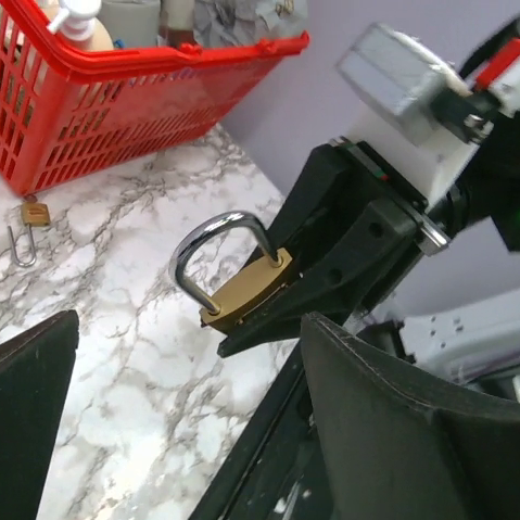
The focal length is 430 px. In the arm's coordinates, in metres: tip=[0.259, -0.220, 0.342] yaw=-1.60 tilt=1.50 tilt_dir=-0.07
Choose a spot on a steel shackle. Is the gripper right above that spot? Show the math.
Steel shackle: pixel (223, 223)
Going straight down, the gripper lands at: (4, 466)
Offset right in the image: about 0.009 m
Offset up in the image: about 0.041 m
Image right, in the arm's axes = (cos(yaw), sin(yaw)) = (cos(-1.60), sin(-1.60)) = (-0.029, -1.000)
Image up, in the arm's axes = (-sin(yaw), cos(yaw)) = (1.000, -0.029)
Move = offset right * image right + offset up * image up = 0.009 * (-0.029, -1.000) + 0.041 * (1.000, -0.029) = (0.041, -0.010) m
Goal = tip + move = (0.259, -0.220) + (0.041, -0.010) = (0.300, -0.230) m
Length of the move = sqrt(0.041^2 + (-0.010)^2) = 0.042 m
Lined up (within 0.02 m)? 0.042 >= 0.02, so no
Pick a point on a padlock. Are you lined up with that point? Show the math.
Padlock: pixel (223, 309)
Going straight down, the gripper lands at: (4, 466)
Offset right in the image: about 0.048 m
Offset up in the image: about 0.041 m
Image right, in the arm's axes = (cos(yaw), sin(yaw)) = (cos(-1.60), sin(-1.60)) = (-0.029, -1.000)
Image up, in the arm's axes = (-sin(yaw), cos(yaw)) = (1.000, -0.029)
Move = offset right * image right + offset up * image up = 0.048 * (-0.029, -1.000) + 0.041 * (1.000, -0.029) = (0.040, -0.049) m
Goal = tip + move = (0.259, -0.220) + (0.040, -0.049) = (0.299, -0.269) m
Length of the move = sqrt(0.040^2 + (-0.049)^2) = 0.063 m
Lined up (within 0.02 m)? 0.063 >= 0.02, so no
